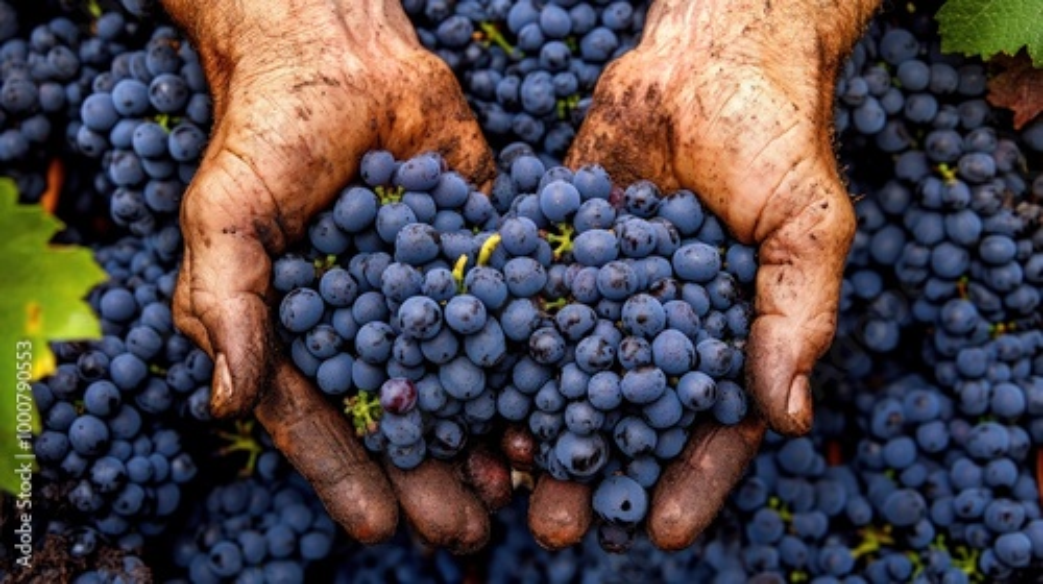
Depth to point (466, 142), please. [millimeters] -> 698 mm
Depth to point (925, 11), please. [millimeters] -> 751 mm
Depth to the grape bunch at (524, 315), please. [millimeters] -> 608 mm
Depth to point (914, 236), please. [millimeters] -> 746 mm
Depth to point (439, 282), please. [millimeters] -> 604 mm
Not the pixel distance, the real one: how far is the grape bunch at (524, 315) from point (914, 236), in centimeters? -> 22.1 cm
